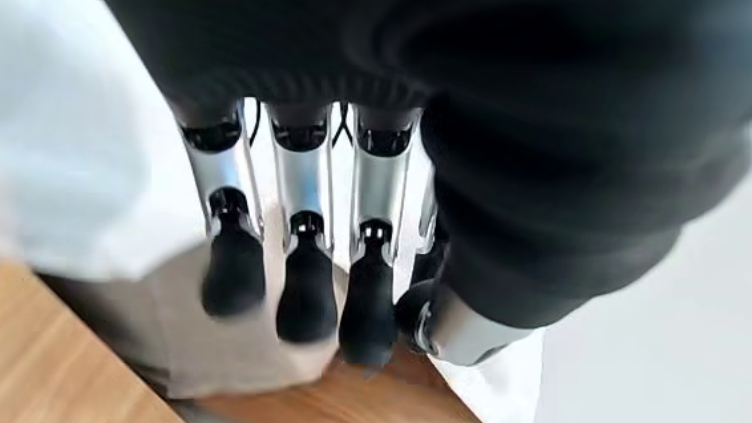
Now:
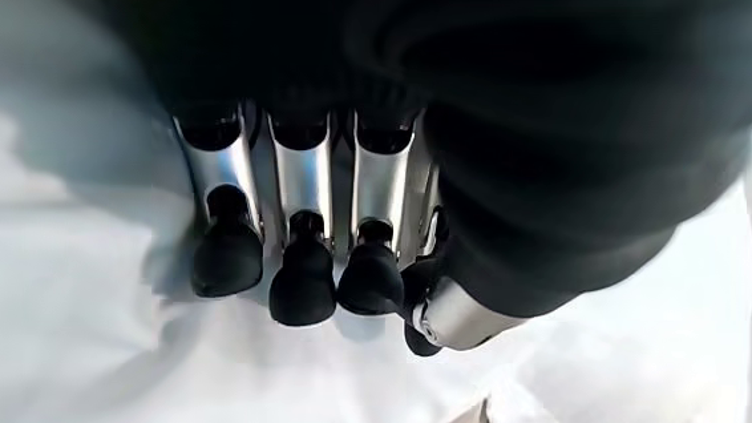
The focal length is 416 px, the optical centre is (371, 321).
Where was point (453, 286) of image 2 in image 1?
on the gripper
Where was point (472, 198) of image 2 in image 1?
on the gripper
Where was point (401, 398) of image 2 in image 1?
hidden
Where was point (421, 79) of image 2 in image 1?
on the gripper
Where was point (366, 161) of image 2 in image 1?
on the gripper
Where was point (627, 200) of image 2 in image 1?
on the gripper
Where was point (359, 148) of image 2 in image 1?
on the gripper
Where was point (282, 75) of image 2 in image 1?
on the gripper
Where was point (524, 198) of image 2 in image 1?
on the gripper
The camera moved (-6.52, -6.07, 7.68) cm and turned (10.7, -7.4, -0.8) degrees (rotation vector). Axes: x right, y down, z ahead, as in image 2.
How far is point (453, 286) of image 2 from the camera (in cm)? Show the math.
Same point in image 1: it moves with the camera, so can't triangulate
Depth ≈ 9.0 cm
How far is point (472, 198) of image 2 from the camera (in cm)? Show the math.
Same point in image 1: it moves with the camera, so can't triangulate
Depth ≈ 6.8 cm
